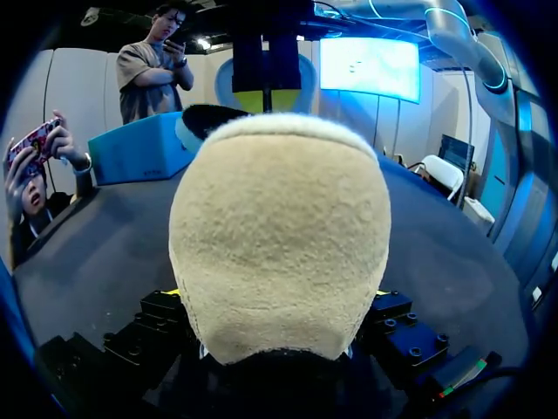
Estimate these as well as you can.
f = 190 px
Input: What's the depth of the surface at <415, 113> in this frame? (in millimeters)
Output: Around 1526 mm.
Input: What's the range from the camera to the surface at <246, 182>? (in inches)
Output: Its depth is about 1.6 in.
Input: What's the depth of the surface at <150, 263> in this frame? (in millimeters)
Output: Depth: 146 mm.
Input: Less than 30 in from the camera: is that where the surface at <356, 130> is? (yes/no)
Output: no
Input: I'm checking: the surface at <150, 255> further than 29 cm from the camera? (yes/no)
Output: no
